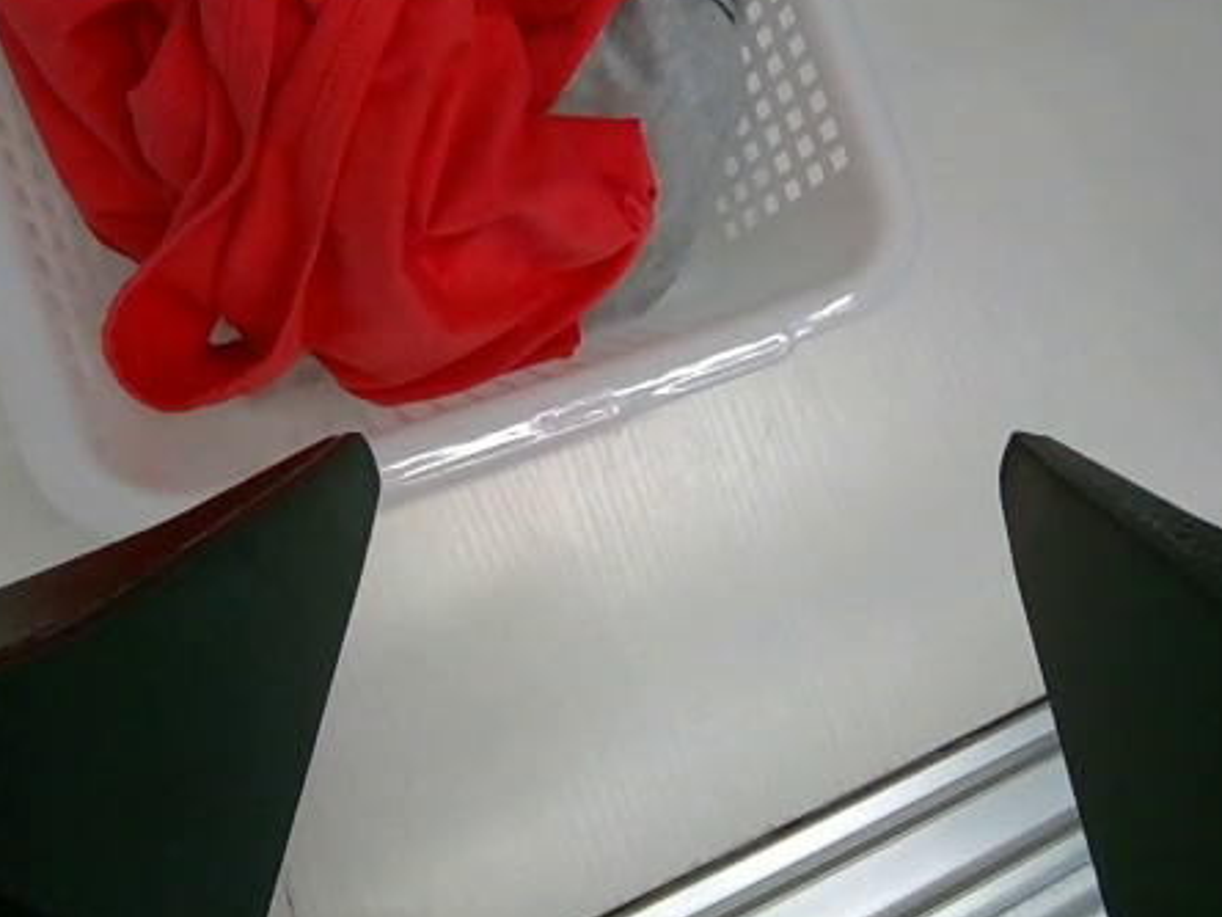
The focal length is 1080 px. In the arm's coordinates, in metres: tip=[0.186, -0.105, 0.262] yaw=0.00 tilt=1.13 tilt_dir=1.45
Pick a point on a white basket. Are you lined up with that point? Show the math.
White basket: at (876, 216)
Where the gripper would land, going straight down: (510, 530)
Error right in the image ≈ 0.103 m
Error up in the image ≈ 0.097 m
Image right, in the arm's axes = (cos(yaw), sin(yaw)) = (cos(0.00), sin(0.00)) = (1.000, 0.000)
Image up, in the arm's axes = (-sin(yaw), cos(yaw)) = (0.000, 1.000)
Move = error right × image right + error up × image up = 0.103 × (1.000, 0.000) + 0.097 × (0.000, 1.000) = (0.103, 0.097) m
Target = tip + move = (0.186, -0.105) + (0.103, 0.097) = (0.289, -0.008) m
Distance to move = √(0.103² + 0.097²) = 0.141 m
Lined up (within 0.02 m)? 0.141 ≥ 0.02, so no
